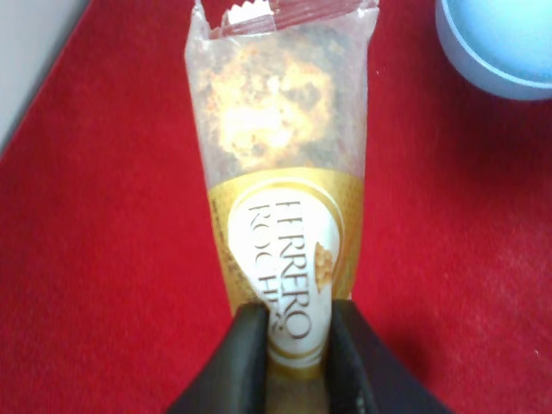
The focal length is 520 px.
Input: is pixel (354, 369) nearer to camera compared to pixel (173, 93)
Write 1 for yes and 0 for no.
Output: 1
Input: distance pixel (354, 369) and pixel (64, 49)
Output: Estimated: 344mm.
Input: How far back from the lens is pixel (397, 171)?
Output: Around 328mm.
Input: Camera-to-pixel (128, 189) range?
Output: Pixel (128, 189) sits about 349mm away.
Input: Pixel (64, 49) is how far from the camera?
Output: About 357mm from the camera.
